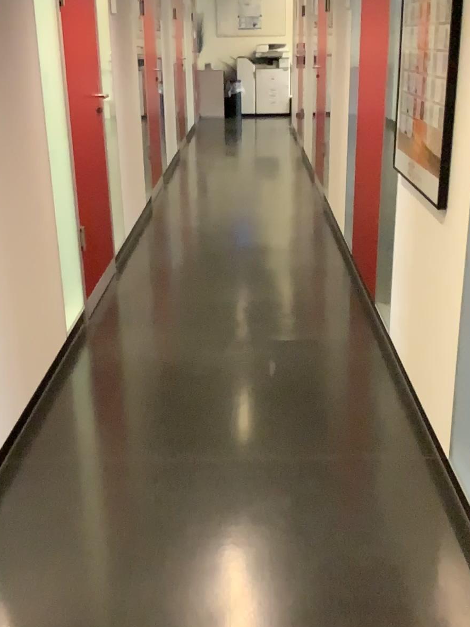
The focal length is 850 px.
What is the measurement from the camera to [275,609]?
2.18 meters

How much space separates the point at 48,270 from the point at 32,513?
4.09ft

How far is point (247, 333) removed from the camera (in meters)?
4.24

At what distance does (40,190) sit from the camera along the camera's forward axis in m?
3.49

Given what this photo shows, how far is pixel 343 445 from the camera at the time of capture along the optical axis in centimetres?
307

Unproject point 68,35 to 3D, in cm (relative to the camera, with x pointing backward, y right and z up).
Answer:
(-408, -78, 131)

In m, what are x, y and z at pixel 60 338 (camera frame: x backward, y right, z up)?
(-3.87, -0.79, -0.11)

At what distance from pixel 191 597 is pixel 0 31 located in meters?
2.04

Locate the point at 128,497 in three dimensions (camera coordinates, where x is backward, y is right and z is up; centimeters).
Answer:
(-274, -35, -60)

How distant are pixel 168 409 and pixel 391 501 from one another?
106 centimetres

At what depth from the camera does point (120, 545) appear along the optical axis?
248cm

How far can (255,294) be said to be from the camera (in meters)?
4.88

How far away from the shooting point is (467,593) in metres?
2.22

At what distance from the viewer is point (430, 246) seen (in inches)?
117

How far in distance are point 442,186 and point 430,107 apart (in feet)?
0.86

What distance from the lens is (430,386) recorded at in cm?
298
